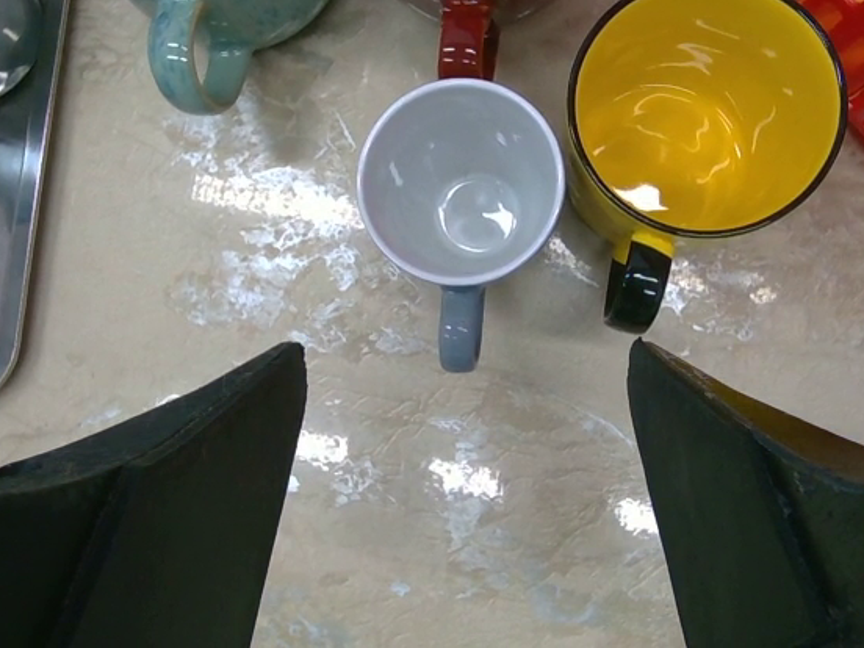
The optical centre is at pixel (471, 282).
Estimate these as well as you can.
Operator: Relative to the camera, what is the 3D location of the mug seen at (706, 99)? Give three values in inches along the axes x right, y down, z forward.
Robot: [3.9, -3.0, 10.2]
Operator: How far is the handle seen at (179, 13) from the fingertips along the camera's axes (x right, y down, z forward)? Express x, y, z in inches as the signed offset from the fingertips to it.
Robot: [-4.4, -4.8, 3.3]
